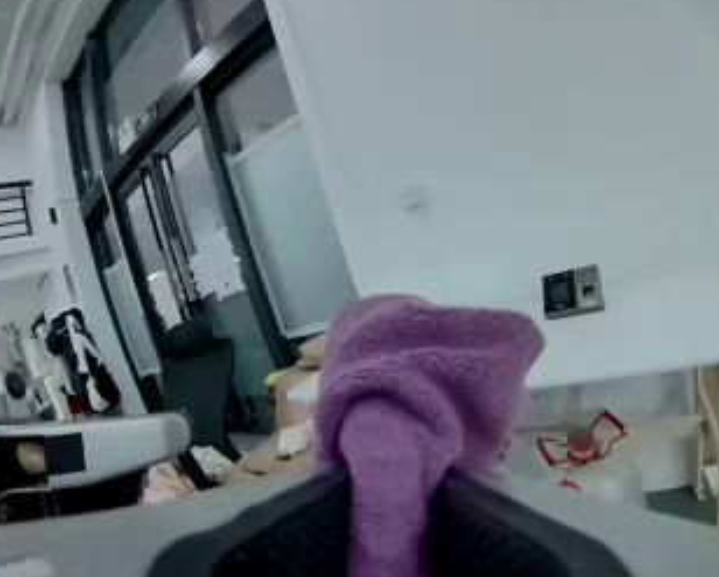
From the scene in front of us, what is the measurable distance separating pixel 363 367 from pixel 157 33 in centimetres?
380.4

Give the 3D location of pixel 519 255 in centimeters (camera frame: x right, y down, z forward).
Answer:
(58.1, -12.1, 120.9)

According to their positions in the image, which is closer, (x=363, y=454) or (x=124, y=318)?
(x=363, y=454)

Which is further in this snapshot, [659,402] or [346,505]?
[659,402]

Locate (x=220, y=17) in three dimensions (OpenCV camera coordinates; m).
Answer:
(-1.038, -1.980, 2.159)

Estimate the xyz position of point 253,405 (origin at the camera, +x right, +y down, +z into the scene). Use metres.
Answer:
(-0.859, 0.933, 2.715)

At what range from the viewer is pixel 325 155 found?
152.5 cm

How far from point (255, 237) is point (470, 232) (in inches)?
60.85

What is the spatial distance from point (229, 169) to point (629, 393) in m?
2.52

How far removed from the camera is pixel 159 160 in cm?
270.7

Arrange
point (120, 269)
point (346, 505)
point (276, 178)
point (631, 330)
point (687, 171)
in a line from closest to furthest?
point (346, 505) → point (631, 330) → point (687, 171) → point (276, 178) → point (120, 269)

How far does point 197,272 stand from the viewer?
270.1cm

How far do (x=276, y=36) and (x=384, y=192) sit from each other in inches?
38.70

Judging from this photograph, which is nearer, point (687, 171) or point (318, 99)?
point (687, 171)

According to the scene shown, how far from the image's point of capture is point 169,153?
266.6 cm

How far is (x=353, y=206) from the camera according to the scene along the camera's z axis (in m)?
1.52

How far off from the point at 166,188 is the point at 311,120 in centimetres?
183.7

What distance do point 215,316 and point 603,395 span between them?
8.513ft

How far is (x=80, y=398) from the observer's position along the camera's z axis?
10.532ft

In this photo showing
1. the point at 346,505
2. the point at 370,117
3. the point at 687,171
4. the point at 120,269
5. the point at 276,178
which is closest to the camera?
the point at 346,505

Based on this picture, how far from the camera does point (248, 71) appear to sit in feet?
6.99

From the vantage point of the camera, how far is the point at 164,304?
304.8 centimetres

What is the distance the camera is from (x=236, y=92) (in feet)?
7.28
